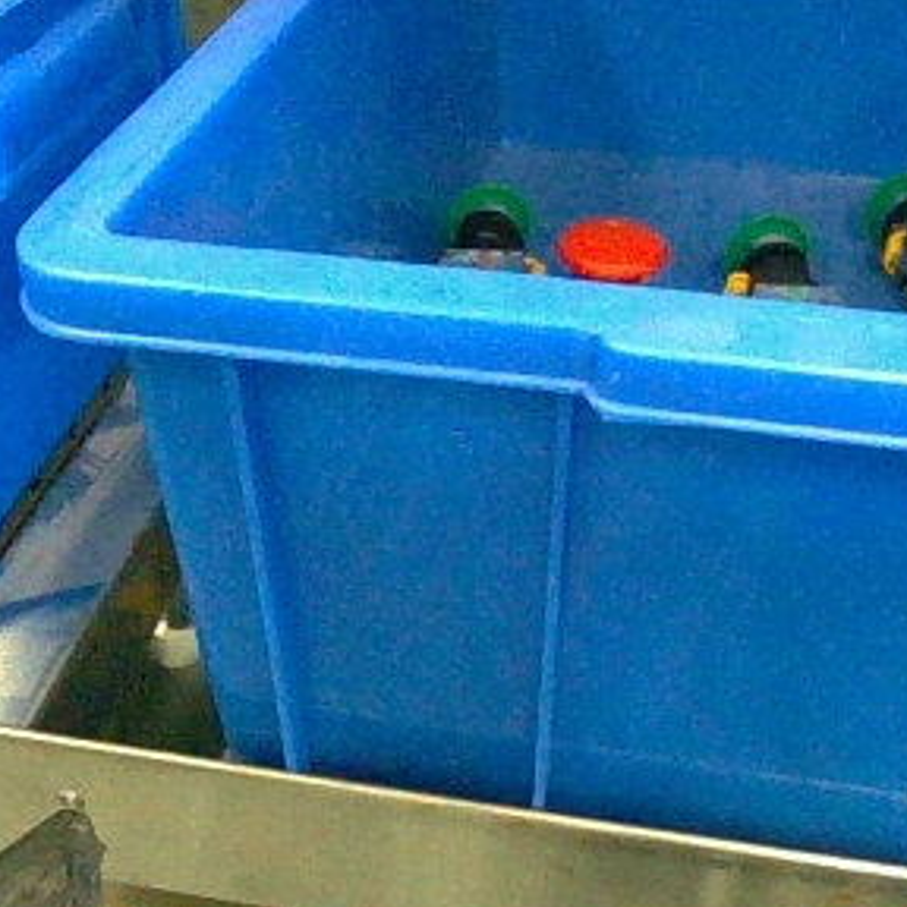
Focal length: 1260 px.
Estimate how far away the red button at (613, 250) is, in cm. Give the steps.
True span: about 5.0 cm
Opposite edges: (555, 250), (669, 250)
Span in the image = 669 - 555 = 114 px
Distance = focal length * true span / span in the image = 1260 * 5.0 / 114 = 55.3 cm
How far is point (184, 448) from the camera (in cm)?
26.7
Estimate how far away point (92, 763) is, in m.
0.318
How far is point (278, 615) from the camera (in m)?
0.292
